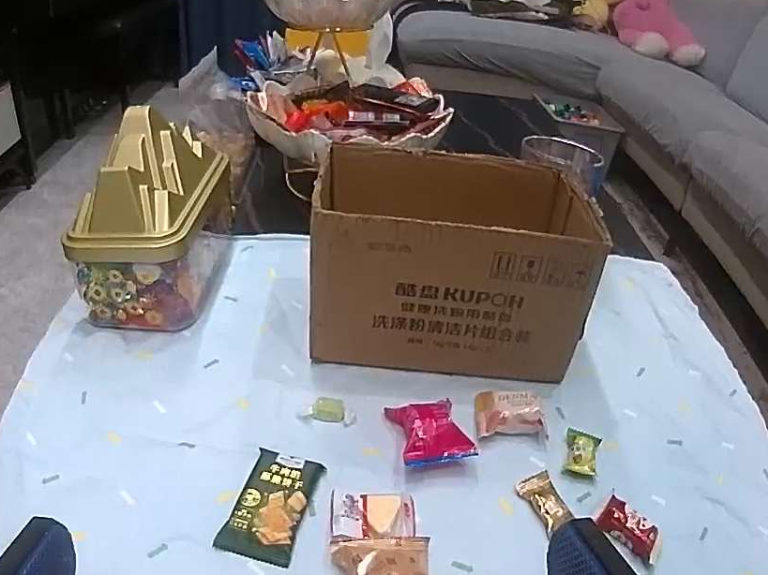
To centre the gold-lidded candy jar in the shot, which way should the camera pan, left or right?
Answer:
Left
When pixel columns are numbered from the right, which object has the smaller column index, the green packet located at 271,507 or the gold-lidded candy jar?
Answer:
The green packet
